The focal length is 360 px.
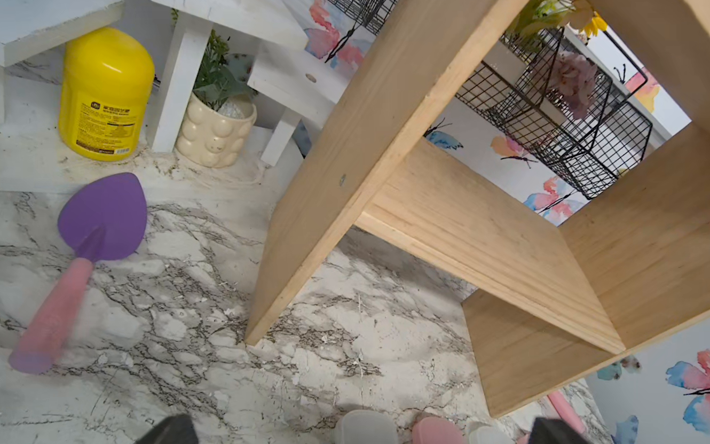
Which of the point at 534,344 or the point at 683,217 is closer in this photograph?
the point at 683,217

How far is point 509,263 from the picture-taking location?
1.203 feet

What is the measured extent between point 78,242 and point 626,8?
0.505 m

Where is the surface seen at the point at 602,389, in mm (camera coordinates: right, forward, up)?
(543, 766, -344)

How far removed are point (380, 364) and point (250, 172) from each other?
1.028ft

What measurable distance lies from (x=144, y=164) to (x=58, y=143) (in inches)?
3.10

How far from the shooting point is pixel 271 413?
1.173 ft

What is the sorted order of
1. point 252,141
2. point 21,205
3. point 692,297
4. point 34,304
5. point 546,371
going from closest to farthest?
point 34,304
point 21,205
point 692,297
point 546,371
point 252,141

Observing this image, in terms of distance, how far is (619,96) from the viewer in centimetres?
54.4

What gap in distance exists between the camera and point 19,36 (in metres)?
0.258

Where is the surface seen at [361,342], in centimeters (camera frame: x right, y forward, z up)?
(1.0, 47.8, -15.2)

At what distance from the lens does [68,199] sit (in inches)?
14.63

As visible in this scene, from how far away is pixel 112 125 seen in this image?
37.2cm

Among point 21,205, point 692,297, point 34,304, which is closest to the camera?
point 34,304

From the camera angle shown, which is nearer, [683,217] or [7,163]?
[7,163]

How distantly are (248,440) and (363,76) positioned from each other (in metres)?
0.345

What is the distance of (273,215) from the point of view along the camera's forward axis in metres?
0.508

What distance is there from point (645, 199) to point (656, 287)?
11.0cm

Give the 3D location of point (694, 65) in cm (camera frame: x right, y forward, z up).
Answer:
(24.6, 25.7, 10.6)

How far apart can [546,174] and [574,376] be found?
1.407 feet

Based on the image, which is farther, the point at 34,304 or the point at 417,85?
the point at 34,304

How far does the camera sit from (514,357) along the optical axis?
0.530 metres

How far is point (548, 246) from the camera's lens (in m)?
0.468
